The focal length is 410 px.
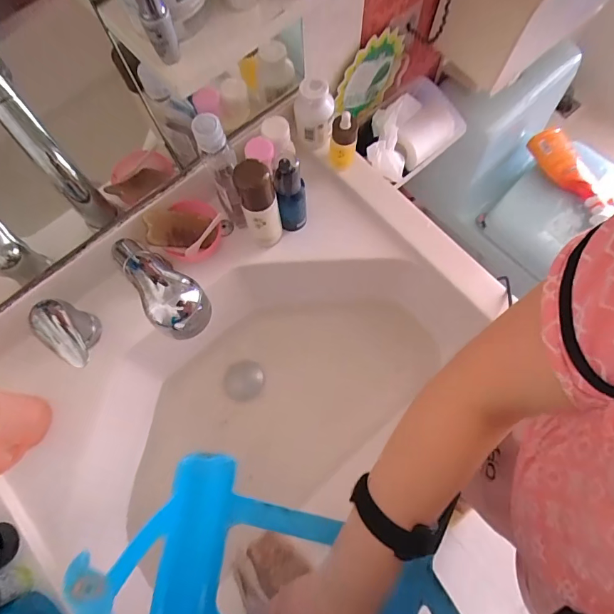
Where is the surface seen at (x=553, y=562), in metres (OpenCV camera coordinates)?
(0.234, 0.243, 0.388)

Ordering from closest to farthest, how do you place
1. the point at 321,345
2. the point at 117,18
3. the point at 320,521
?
the point at 117,18
the point at 320,521
the point at 321,345

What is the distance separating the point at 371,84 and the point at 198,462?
0.682 m

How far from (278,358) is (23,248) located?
1.245ft

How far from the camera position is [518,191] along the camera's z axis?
3.236ft

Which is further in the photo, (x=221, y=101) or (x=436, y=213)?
(x=436, y=213)

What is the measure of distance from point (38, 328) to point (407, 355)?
0.497 metres

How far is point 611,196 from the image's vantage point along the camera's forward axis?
0.950 meters

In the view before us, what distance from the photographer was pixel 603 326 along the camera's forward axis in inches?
8.17

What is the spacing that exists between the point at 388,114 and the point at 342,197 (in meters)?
0.257

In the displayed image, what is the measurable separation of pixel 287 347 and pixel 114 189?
33.4 centimetres

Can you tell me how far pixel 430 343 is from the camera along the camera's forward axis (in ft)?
2.046

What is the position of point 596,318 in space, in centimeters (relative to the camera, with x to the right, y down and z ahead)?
(14.8, 0.6, 20.9)

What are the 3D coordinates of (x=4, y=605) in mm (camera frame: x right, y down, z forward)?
(-305, 301, 412)

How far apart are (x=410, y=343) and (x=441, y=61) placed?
0.604 metres

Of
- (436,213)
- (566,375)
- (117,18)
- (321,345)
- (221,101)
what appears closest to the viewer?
(566,375)

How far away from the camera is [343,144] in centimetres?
54.2

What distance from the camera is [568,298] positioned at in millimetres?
229

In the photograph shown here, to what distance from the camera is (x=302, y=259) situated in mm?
572

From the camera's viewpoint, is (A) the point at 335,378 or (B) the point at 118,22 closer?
(B) the point at 118,22

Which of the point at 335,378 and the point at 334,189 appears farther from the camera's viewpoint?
the point at 335,378

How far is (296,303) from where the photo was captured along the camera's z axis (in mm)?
628

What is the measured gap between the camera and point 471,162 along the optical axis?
2.944 ft
